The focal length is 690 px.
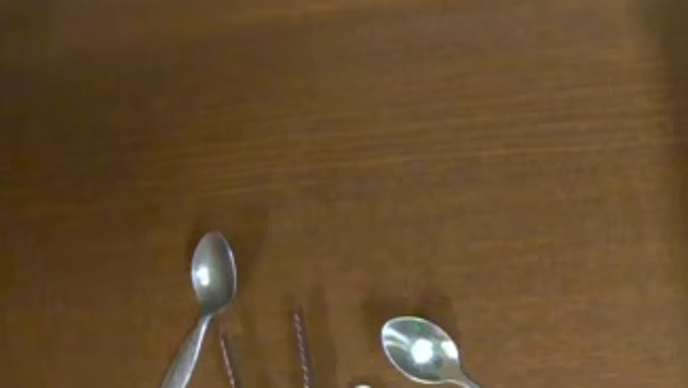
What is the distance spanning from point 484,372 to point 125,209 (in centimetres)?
22.5

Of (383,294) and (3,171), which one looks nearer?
(383,294)

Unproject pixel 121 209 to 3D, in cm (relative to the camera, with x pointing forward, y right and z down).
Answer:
(41.9, -12.3, 0.9)

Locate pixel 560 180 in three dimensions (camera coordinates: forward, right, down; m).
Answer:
(0.336, 0.110, -0.007)

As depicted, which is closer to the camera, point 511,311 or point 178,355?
point 511,311

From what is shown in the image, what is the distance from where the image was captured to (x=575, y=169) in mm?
335

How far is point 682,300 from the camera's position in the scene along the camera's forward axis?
0.299m

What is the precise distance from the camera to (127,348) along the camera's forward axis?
1.285 ft

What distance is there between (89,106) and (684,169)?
347mm

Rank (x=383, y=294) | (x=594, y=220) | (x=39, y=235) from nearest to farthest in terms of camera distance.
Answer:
1. (x=594, y=220)
2. (x=383, y=294)
3. (x=39, y=235)

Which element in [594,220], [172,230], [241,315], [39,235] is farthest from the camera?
[39,235]

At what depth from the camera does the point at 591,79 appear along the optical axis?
0.346 metres

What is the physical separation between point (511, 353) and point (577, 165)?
0.100 metres

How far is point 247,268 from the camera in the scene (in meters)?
0.381

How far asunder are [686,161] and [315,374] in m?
0.215

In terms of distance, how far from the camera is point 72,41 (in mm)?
469

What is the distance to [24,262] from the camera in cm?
43.1

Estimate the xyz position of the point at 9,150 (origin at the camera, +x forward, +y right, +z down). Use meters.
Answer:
(0.459, -0.198, -0.026)

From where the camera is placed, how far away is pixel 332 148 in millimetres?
385

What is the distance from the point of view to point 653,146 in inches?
12.77

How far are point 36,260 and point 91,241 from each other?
0.116 feet

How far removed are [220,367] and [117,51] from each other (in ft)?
0.690

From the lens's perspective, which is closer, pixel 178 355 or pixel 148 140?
pixel 178 355
